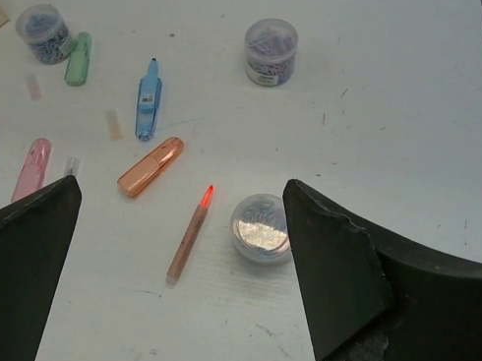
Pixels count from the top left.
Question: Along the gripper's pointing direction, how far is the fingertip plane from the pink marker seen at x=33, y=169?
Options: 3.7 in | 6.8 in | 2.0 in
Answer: 6.8 in

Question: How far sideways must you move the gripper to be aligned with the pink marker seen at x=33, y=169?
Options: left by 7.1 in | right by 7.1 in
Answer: left by 7.1 in

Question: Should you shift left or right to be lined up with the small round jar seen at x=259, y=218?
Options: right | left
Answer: right

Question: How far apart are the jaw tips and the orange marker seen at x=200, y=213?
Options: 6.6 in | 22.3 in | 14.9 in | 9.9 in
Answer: 9.9 in

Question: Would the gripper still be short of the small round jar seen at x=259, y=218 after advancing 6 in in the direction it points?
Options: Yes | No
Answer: No

